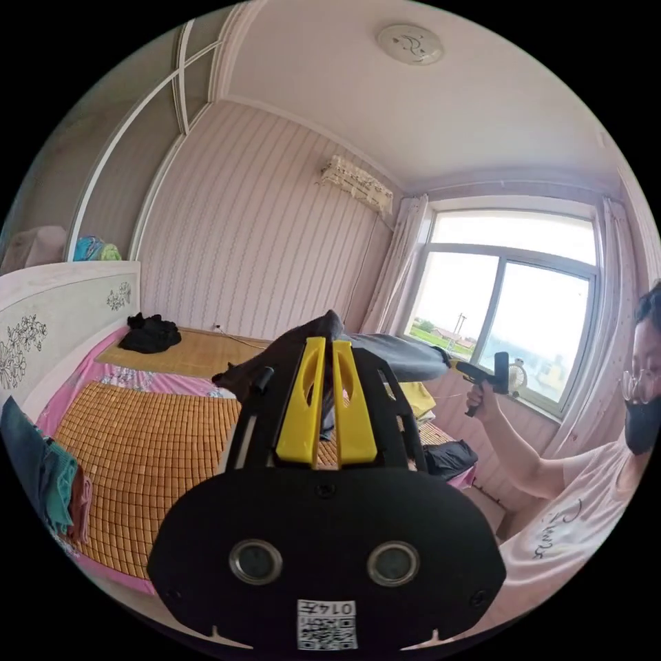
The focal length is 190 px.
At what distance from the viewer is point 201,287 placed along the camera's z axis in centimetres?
145.1

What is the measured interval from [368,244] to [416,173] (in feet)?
3.724

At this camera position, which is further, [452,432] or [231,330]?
[231,330]

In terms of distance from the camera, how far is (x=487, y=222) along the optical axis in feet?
4.926

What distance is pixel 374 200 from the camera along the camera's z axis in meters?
1.779

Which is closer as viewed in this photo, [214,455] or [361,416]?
[361,416]

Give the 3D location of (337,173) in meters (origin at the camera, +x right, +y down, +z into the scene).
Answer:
(0.047, -1.609, 1.495)

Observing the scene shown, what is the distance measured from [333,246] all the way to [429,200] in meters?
1.407

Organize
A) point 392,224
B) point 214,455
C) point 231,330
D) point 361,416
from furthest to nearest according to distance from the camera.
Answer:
point 392,224 > point 231,330 > point 214,455 > point 361,416

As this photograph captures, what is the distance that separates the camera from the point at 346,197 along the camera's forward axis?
1.773 m

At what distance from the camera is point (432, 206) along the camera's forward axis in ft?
6.385

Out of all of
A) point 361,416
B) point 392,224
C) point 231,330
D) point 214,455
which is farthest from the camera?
point 392,224

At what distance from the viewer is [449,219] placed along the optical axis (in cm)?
191.4

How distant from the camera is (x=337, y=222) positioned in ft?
6.076

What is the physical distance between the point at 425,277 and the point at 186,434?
253.5cm

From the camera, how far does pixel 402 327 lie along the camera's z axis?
2260 millimetres

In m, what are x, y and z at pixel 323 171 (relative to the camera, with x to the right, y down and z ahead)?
(-0.082, -1.645, 1.498)

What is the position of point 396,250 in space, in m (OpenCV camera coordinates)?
(0.761, -1.037, 2.098)

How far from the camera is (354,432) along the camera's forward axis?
0.067 metres

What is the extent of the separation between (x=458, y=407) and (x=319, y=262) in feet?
6.284

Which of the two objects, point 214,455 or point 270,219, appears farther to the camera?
point 270,219

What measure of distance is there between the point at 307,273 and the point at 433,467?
1892 millimetres

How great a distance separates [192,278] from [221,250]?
35.1 centimetres
